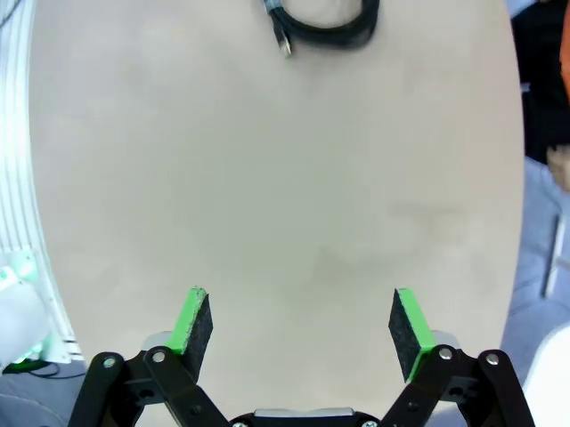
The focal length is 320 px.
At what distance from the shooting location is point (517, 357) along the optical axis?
5.178 ft

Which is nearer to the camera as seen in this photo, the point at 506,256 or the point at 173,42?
the point at 173,42

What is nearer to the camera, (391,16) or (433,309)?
(391,16)

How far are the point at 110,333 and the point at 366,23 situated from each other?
446mm

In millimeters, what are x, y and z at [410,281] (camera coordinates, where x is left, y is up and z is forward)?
(-143, -68, 350)

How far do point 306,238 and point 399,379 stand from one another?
24.4 cm

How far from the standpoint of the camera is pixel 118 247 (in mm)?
320

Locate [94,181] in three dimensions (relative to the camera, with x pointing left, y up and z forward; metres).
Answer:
(0.202, 0.044, 0.301)

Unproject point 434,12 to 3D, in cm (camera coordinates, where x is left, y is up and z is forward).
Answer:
(-16.5, 23.3, 27.9)

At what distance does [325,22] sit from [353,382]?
42.4 centimetres

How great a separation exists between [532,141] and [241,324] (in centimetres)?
61.3

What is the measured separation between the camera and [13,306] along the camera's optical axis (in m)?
0.415

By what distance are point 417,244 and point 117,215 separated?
0.327 m

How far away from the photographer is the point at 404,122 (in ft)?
1.009

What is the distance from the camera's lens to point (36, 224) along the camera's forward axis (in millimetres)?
450

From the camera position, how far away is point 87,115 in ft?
0.934

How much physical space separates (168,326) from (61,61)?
0.330 meters

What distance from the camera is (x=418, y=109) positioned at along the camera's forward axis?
1.001ft

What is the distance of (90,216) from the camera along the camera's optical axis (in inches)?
12.19

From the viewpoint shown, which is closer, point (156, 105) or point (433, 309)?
point (156, 105)

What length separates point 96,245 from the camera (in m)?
0.318
